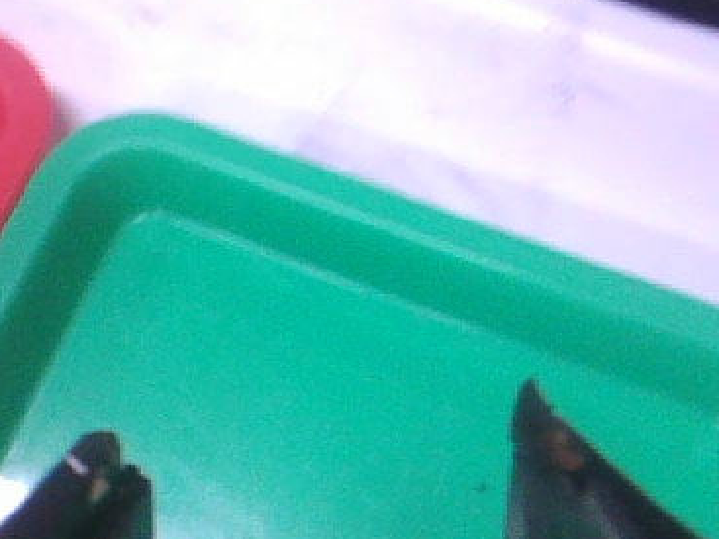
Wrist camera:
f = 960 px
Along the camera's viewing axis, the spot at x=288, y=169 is 0.295 m out.
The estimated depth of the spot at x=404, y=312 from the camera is 0.311 m.
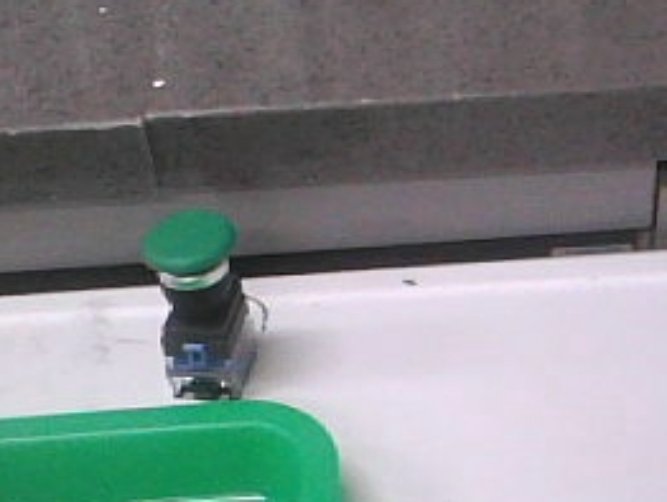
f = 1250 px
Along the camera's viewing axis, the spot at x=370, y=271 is 0.589 m out.
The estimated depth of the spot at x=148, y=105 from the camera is 0.543 m.
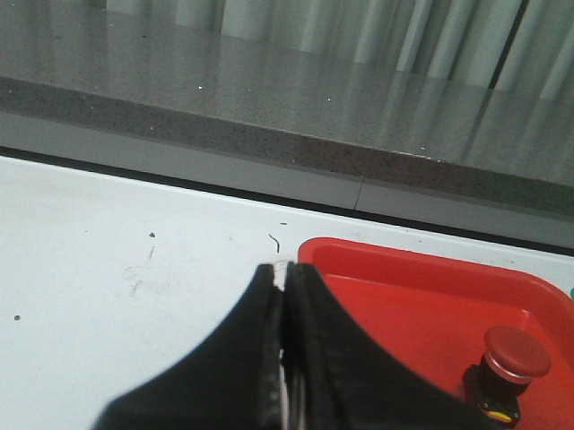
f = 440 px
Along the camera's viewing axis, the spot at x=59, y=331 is 0.314 m out.
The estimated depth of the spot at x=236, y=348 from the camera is 0.076 m.
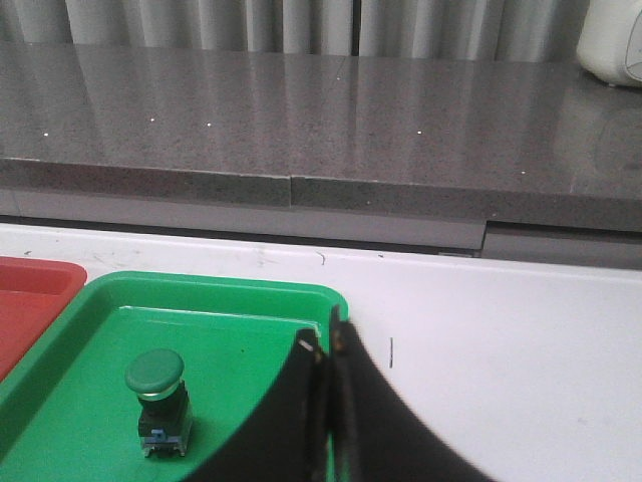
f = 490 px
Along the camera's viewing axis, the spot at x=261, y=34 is 1.094 m out.
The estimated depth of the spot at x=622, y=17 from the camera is 0.784 m.
